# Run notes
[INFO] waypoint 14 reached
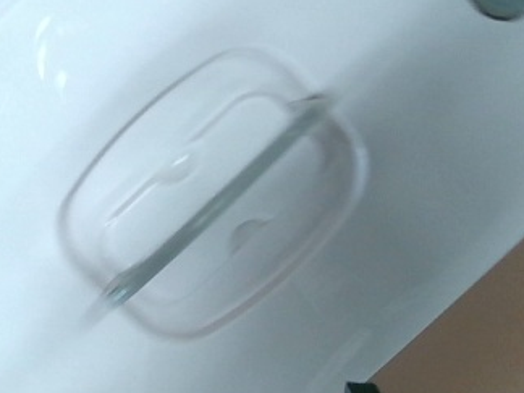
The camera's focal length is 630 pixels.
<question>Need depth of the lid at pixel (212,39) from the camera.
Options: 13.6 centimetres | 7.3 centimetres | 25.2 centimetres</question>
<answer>25.2 centimetres</answer>
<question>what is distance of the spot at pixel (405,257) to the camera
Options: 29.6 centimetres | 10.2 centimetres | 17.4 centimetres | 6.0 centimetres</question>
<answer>29.6 centimetres</answer>
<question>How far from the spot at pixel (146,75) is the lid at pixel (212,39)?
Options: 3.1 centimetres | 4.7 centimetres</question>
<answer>3.1 centimetres</answer>
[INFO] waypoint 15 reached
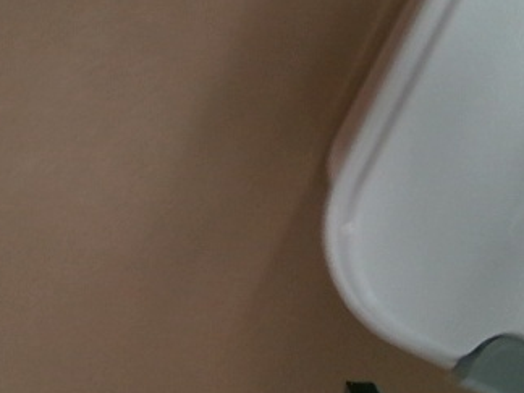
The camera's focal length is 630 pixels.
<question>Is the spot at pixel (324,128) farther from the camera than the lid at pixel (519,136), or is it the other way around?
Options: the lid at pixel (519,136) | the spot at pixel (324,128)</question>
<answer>the spot at pixel (324,128)</answer>
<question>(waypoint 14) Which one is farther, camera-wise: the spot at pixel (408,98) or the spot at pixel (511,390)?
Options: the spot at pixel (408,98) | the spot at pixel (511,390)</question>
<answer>the spot at pixel (511,390)</answer>
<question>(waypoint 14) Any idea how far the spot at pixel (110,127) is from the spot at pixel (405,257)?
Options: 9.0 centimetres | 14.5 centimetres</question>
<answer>14.5 centimetres</answer>
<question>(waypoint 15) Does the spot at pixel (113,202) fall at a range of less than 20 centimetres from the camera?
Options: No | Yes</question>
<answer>No</answer>
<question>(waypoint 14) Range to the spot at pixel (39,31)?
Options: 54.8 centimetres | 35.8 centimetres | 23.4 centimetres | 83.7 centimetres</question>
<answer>23.4 centimetres</answer>
